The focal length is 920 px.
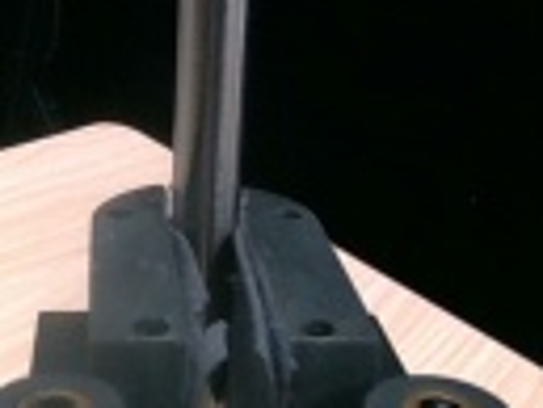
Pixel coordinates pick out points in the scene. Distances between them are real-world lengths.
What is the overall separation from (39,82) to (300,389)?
1.455m

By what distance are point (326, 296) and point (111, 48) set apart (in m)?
1.363

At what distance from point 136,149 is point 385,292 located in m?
0.200

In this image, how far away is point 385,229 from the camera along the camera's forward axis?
1.257 metres

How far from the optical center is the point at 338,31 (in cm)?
120.5

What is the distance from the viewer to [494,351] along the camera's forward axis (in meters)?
0.557

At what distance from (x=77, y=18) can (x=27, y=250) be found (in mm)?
989

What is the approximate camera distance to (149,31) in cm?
135.8

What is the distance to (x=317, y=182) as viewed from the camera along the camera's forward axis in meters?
1.288

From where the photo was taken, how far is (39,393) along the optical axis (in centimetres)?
7.1

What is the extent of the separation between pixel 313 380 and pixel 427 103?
111.7 cm

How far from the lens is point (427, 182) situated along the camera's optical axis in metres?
1.204

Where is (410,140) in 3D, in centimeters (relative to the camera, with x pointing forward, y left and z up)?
(120.1, -16.8, 7.9)

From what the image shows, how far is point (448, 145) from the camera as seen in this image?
1.177 m

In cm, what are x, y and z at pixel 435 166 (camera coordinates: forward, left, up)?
(119.4, -19.8, 4.7)

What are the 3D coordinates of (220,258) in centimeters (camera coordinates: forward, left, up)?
(9.8, 0.6, -0.6)

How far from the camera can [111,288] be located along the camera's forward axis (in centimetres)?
8.4
